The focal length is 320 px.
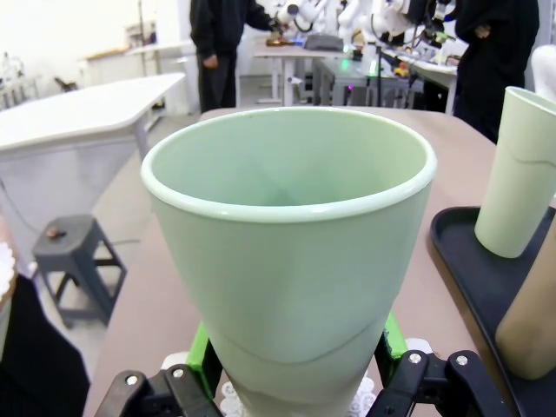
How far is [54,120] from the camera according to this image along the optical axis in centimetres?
76.9

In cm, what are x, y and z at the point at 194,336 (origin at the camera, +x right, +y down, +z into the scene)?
(-5.9, 8.9, 21.4)

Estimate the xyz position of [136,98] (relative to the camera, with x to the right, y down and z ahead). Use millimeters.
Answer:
(-413, -343, 840)

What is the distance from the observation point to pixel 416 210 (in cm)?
6.4

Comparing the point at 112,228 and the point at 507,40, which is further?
the point at 112,228

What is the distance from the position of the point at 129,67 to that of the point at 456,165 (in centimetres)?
368.2

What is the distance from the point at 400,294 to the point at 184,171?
0.211 metres

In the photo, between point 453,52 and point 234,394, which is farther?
point 453,52

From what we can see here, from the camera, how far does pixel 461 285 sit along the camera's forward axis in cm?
22.6

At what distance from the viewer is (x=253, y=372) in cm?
9.0

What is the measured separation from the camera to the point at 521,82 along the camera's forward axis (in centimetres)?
87.0

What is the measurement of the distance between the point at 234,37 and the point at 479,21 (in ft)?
4.278

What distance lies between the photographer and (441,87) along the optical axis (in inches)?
80.33

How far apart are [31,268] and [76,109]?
40.75 inches

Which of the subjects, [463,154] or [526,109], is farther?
[463,154]

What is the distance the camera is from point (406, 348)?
98 millimetres

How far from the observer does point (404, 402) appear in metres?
0.072
